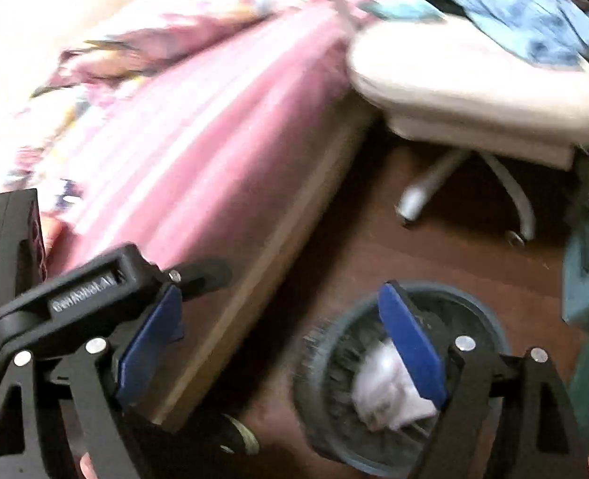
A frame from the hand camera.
Which of the point at x=110, y=170 or the point at x=149, y=252 is the shorter distance from the camera? Answer in a sentence.
Answer:
The nearer to the camera, of the point at x=110, y=170 and the point at x=149, y=252, is the point at x=149, y=252.
I want to know how far the point at x=479, y=47 is from the camera. [cm] Answer in a sentence.
Answer:
The depth of the point at x=479, y=47 is 34.6cm.
From the camera's point of view, is the point at x=88, y=347 or the point at x=271, y=379 farther away? Answer in a sentence.
Answer:
Between the point at x=88, y=347 and the point at x=271, y=379, the one that lies farther from the camera is the point at x=271, y=379.
Looking at this photo, is the point at x=79, y=19 farther from the camera than the point at x=124, y=101? Reply YES or NO.
Answer:
YES.
